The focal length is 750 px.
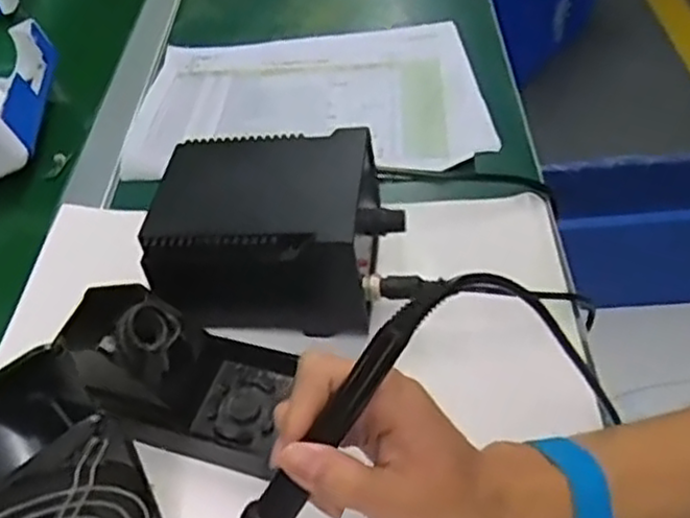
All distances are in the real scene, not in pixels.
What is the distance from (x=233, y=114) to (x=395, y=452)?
1.393ft

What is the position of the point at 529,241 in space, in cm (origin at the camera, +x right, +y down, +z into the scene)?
(13.7, -1.4, 57.8)

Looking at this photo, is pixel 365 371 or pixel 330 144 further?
pixel 330 144

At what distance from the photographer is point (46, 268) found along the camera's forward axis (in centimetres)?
57.8

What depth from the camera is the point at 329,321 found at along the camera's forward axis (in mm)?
492

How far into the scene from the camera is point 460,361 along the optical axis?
20.09 inches

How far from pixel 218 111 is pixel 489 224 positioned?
27.0 cm

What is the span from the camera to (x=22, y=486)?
0.952ft

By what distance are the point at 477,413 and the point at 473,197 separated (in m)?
0.16

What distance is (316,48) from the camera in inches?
29.06

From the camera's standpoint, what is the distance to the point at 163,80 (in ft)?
2.36

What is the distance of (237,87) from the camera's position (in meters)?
0.70

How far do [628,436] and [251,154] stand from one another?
28.2cm

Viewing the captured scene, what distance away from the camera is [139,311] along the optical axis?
43.5 cm

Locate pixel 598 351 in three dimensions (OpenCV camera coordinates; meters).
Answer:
(0.253, 0.091, 0.792)

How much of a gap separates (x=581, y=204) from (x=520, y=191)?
73.3cm

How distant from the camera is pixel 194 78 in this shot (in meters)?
0.72

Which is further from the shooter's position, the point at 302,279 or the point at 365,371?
the point at 302,279

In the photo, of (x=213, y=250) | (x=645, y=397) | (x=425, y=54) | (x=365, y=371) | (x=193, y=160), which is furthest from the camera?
(x=645, y=397)

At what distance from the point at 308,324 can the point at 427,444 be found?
6.74 inches

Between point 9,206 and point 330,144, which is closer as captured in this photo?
point 330,144

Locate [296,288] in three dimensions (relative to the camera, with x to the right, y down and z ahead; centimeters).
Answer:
(-3.1, 1.8, 47.4)

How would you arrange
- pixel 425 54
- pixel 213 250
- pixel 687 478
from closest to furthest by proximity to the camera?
pixel 687 478 → pixel 213 250 → pixel 425 54
